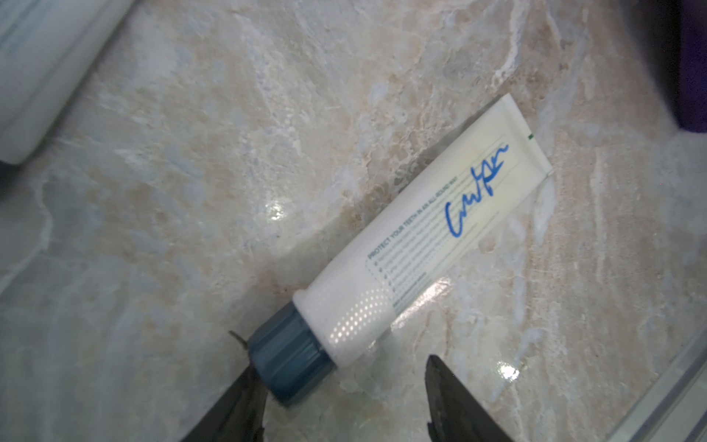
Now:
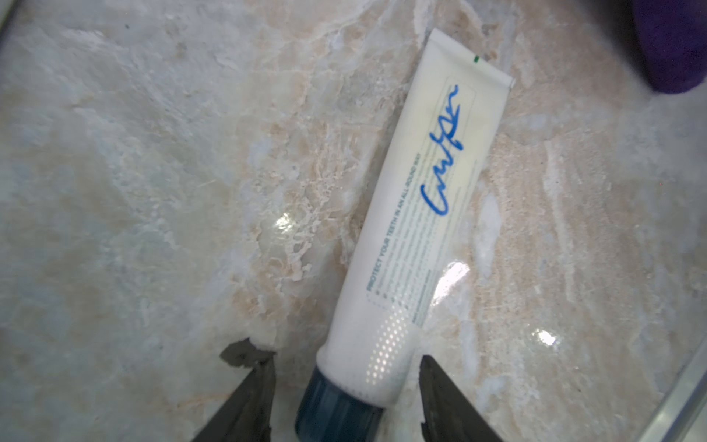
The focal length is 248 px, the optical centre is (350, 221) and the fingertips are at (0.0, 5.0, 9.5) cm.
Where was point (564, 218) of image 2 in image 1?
[602, 213]
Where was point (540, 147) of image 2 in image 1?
[591, 150]
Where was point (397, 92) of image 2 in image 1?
[490, 75]
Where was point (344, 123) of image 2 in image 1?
[447, 89]
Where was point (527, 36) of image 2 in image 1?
[593, 58]
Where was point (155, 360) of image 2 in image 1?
[271, 246]
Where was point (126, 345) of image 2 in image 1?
[250, 227]
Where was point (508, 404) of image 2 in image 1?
[543, 353]
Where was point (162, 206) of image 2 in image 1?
[294, 116]
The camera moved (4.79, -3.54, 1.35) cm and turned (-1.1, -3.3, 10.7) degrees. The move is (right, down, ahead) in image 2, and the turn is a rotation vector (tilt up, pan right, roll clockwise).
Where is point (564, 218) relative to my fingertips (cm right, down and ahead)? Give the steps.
Same point in image 1: (602, 213)
Lens distortion: small
With the camera's turn undone = (602, 213) rotated by (1.1, 3.3, -10.7) degrees = (627, 156)
Disparity in x = 627 - 564 = 63 px
Pixels from centre = 627 - 350 = 277 px
Depth = (focal length × move right - pixels from centre × move ahead) / disparity = (248 × 4.79 - 277 × 1.35) / 63 = (1187.92 - 373.95) / 63 = 813.97 / 63 = 12.9 cm
Right of the camera = (x - centre x) × depth / focal length = (564 - 350) × 12.9 / 248 = 11.1 cm
Down from the camera = (y - centre y) × depth / focal length = (218 - 221) × 12.9 / 248 = -0.2 cm
From the fingertips = (right, down, depth) - fingertips = (11.1, -0.2, 12.9) - (0.0, 5.0, 9.5) = (11.1, -5.2, 3.4) cm
Would closing now pinch that exact spot? no
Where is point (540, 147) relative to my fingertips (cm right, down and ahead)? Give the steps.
Same point in image 1: (591, 150)
Lens distortion: small
With the camera's turn undone = (591, 150) rotated by (1.1, 3.3, -10.7) degrees = (603, 92)
Disparity in x = 603 - 540 = 63 px
Pixels from centre = 603 - 350 = 253 px
Depth = (focal length × move right - pixels from centre × move ahead) / disparity = (248 × 4.79 - 253 × 1.35) / 63 = (1187.92 - 341.55) / 63 = 846.37 / 63 = 13.4 cm
Right of the camera ≈ 10.3 cm
Down from the camera ≈ -3.8 cm
From the fingertips = (right, down, depth) - fingertips = (10.3, -3.8, 13.4) - (0.0, 5.0, 9.5) = (10.3, -8.8, 3.9) cm
Would closing now pinch that exact spot? no
